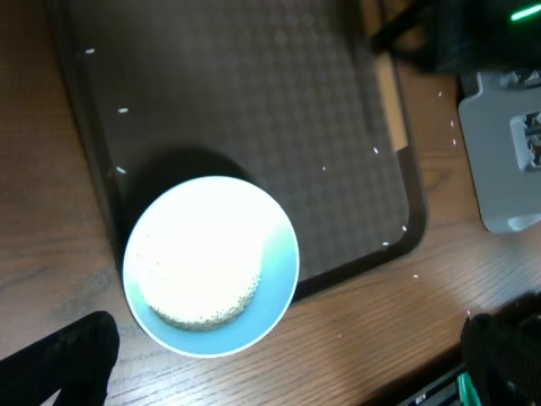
Prompt: Give me the depth of point (x=248, y=52). Tell me briefly.
Response: That's 31.8 centimeters.

Prompt: How far would I have to move to get from point (x=189, y=146) to point (x=407, y=360) in a straight line? Tell me briefly.
Response: Just about 30.8 centimeters.

Prompt: How much distance separates the camera from point (x=407, y=360)? Tell me briefly.
Response: Depth: 37.7 centimeters.

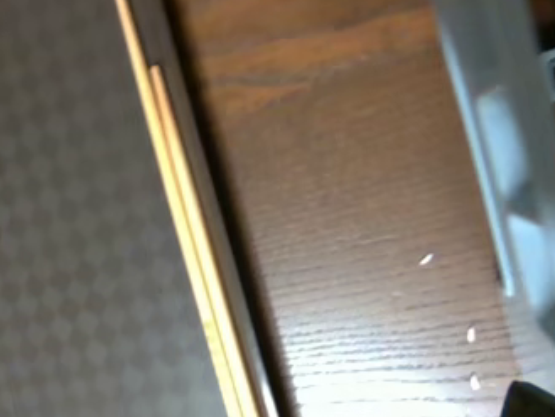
Prompt: Give me the depth of point (x=350, y=0). Tell me briefly.
Response: That's 24.8 centimeters.

Prompt: How far would I have to move to get from point (x=350, y=0) to point (x=544, y=247) in a straight line? Tell me briefly.
Response: Just about 13.5 centimeters.

Prompt: How much distance separates the camera from point (x=486, y=188)? Tell me briefly.
Response: Depth: 20.7 centimeters.

